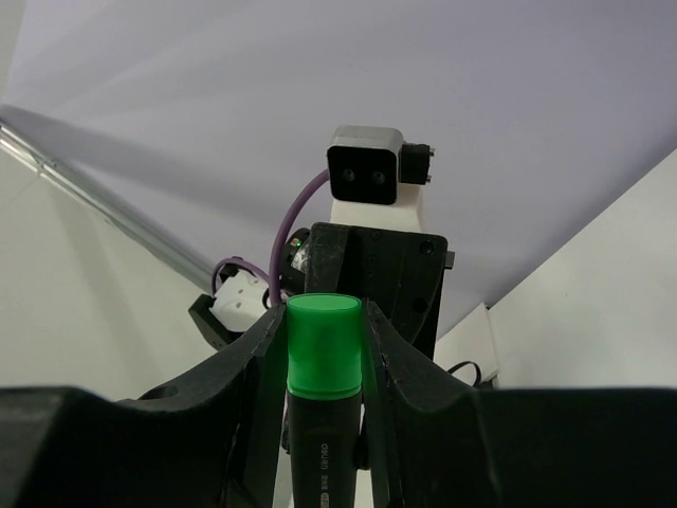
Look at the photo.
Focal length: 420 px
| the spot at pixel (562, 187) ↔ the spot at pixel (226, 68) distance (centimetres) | 52.7 |
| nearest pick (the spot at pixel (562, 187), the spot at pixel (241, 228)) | spot at pixel (562, 187) |
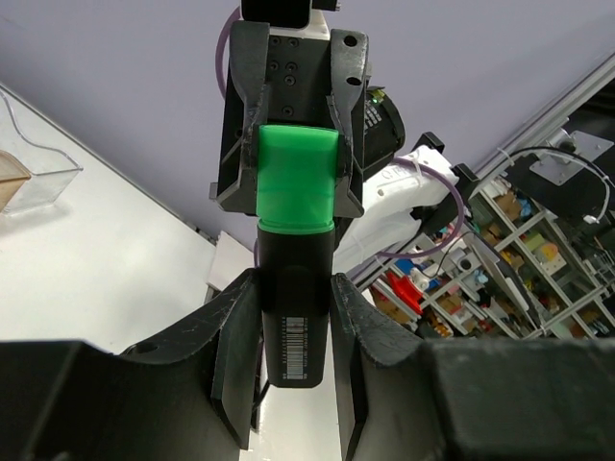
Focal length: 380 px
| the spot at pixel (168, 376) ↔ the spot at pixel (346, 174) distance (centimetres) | 9.5 |
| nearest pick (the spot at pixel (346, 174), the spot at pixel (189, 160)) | spot at pixel (346, 174) |
